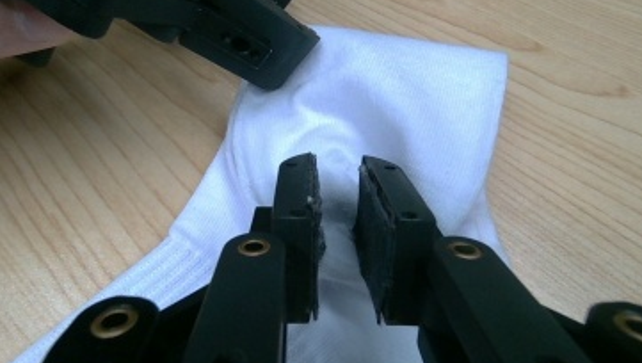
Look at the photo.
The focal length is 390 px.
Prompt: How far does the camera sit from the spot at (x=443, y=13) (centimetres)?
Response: 16.3 centimetres

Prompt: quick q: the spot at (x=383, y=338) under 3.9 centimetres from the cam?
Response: No

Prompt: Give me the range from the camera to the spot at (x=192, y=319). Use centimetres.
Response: 6.4 centimetres

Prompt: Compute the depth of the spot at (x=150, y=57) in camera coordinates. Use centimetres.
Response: 15.3 centimetres

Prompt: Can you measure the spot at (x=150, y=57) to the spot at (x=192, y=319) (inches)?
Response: 4.9 inches

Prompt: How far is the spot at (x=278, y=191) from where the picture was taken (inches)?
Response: 3.1 inches

